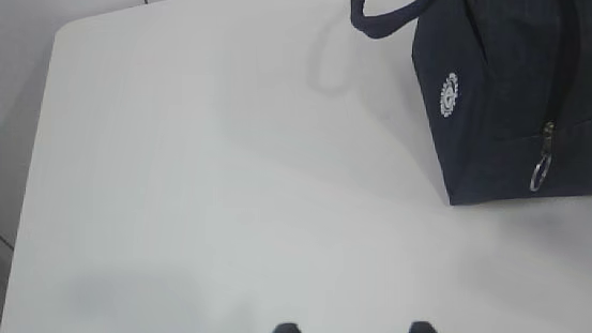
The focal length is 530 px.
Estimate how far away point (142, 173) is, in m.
0.504
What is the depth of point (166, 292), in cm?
42.4
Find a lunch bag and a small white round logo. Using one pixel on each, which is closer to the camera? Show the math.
Lunch bag: at (521, 62), depth ≈ 34.6 cm
Small white round logo: at (451, 88), depth ≈ 42.2 cm
Comparison: 34.6 < 42.2
Answer: lunch bag
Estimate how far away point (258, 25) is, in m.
0.623
